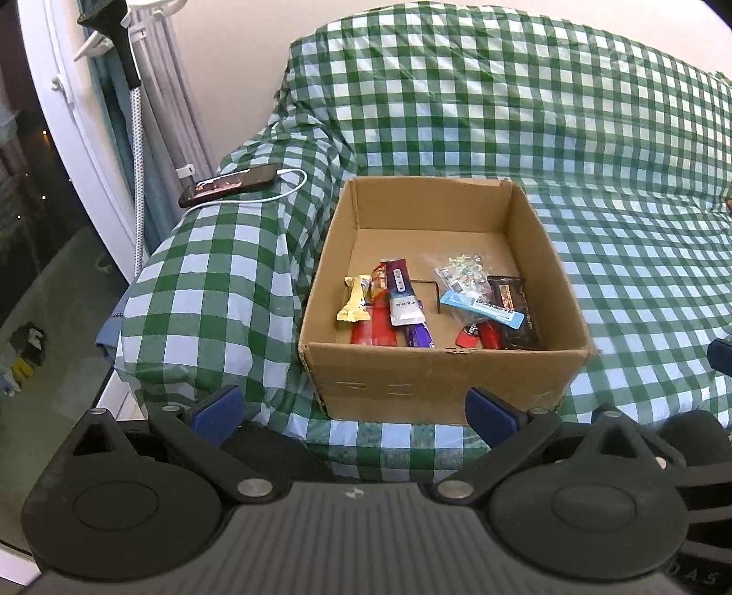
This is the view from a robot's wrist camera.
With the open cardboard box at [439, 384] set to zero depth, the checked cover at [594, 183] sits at 35.3 cm.
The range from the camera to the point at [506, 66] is 57.0 cm.
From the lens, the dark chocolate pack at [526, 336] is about 37.0 cm away.
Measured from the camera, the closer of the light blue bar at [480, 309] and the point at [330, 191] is the light blue bar at [480, 309].
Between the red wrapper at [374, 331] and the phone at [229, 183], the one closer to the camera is the red wrapper.
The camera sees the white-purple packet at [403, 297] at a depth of 43.5 cm.
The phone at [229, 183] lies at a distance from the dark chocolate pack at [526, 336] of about 47.7 cm.
